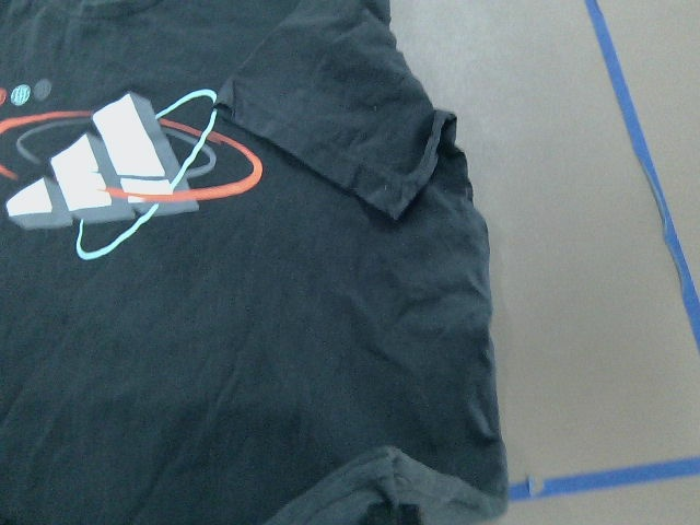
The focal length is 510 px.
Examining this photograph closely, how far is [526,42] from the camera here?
39.9 cm

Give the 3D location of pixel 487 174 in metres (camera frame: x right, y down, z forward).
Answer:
(0.100, -0.064, 0.374)

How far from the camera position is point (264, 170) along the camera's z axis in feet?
1.295

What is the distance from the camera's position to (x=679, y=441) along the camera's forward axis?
1.023 feet

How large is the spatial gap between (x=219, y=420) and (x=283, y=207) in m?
0.160

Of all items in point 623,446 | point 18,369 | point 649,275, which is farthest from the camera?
point 18,369

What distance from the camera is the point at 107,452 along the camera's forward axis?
349mm

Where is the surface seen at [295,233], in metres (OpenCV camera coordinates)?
(-0.041, -0.020, 0.378)

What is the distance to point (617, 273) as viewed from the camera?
34.3cm

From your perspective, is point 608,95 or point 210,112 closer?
point 608,95

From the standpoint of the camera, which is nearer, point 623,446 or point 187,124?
point 623,446

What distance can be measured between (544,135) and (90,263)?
0.358 m

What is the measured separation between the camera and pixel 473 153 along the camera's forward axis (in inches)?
14.97

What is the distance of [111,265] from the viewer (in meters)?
0.388

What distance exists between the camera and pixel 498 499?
30.5 cm

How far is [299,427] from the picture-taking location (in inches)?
13.33

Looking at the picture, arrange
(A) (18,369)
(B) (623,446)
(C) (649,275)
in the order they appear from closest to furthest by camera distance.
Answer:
(B) (623,446), (C) (649,275), (A) (18,369)

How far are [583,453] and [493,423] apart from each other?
0.192 ft

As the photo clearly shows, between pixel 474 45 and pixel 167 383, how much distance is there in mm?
348

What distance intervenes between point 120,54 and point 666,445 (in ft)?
1.667

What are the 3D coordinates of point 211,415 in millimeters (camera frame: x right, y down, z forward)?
(-96, 106, 348)

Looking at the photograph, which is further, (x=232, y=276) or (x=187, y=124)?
(x=187, y=124)

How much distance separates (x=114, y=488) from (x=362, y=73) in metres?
0.354
